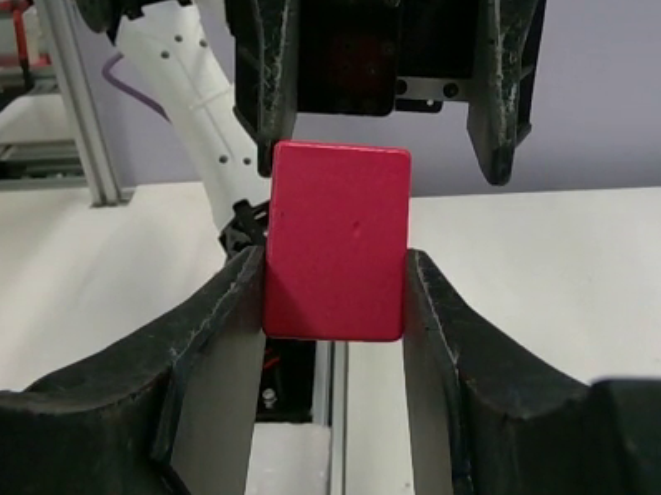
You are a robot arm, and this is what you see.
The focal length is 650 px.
> What gripper opening do I need for the red block @ [339, 198]? Tell me briefly.
To grasp the red block @ [339, 198], the gripper must open about 3.0 cm.
> depth of the red block @ [339, 198]
Tell me briefly.
Relative to the camera, the red block @ [339, 198] sits at a depth of 14.1 cm.
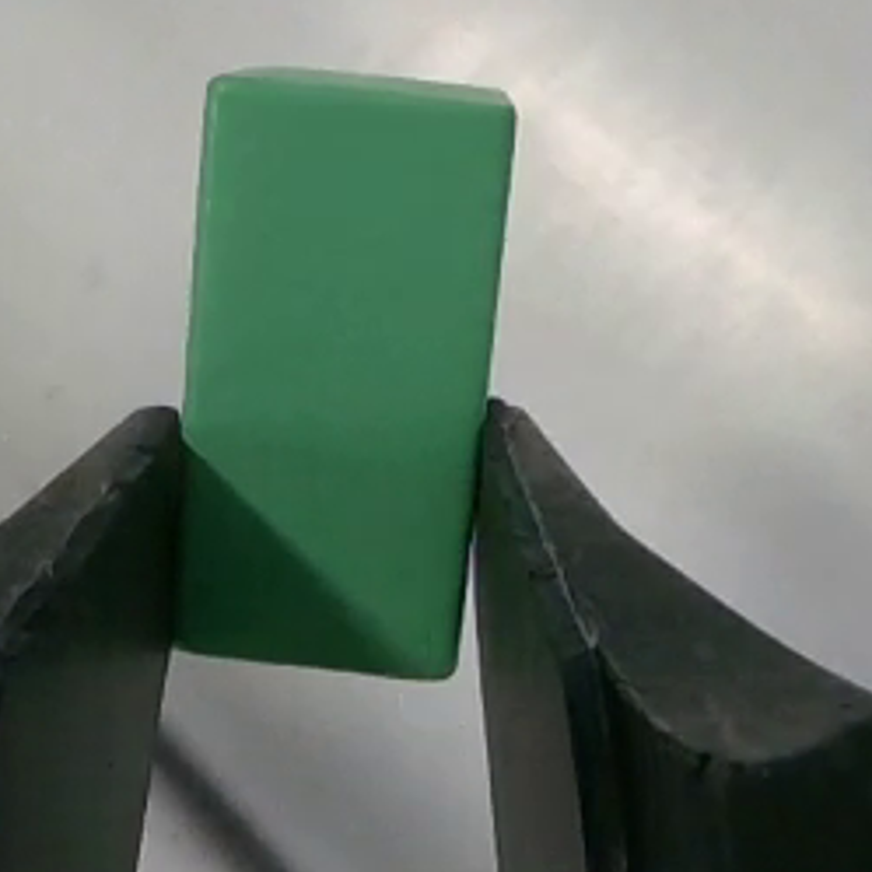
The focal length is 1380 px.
> What gripper opening do I need for the top green block @ [351, 194]? Tell me briefly.
To grasp the top green block @ [351, 194], the gripper must open about 3.0 cm.
> depth of the top green block @ [351, 194]
Tell me briefly.
Relative to the camera, the top green block @ [351, 194] sits at a depth of 13.5 cm.
